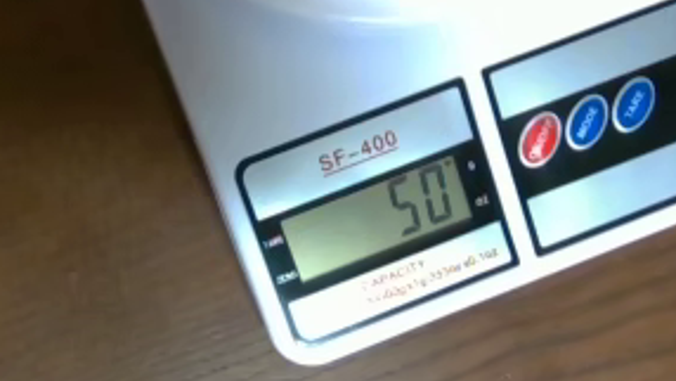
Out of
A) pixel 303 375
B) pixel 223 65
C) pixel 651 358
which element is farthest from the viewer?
pixel 651 358

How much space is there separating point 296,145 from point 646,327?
12.7 cm

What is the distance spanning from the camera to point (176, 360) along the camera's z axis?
0.222 metres

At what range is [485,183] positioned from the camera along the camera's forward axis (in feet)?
0.733

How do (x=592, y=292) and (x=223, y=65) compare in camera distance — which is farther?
(x=592, y=292)

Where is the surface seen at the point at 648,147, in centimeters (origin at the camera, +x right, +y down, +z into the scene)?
(8.6, -1.1, 23.5)

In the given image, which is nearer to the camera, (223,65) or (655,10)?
(223,65)

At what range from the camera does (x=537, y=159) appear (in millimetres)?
227

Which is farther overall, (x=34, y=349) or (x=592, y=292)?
(x=592, y=292)

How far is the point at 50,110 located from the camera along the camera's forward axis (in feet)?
0.713

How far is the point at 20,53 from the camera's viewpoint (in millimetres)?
216

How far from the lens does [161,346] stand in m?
0.221

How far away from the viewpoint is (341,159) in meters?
0.212

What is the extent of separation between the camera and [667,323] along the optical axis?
0.834ft

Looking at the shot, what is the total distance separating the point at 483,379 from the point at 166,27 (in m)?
0.140

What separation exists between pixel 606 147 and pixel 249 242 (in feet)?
0.343

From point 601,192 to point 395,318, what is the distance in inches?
2.71

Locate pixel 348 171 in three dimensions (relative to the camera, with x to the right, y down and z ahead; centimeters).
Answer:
(0.2, -0.5, 21.3)

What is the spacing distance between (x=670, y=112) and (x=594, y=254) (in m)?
0.045

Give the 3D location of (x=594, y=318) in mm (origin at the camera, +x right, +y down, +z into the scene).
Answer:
(78, 40, 249)

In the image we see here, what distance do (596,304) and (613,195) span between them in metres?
0.037

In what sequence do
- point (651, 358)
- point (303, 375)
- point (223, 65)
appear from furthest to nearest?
point (651, 358), point (303, 375), point (223, 65)

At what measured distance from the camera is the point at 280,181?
20.9 cm
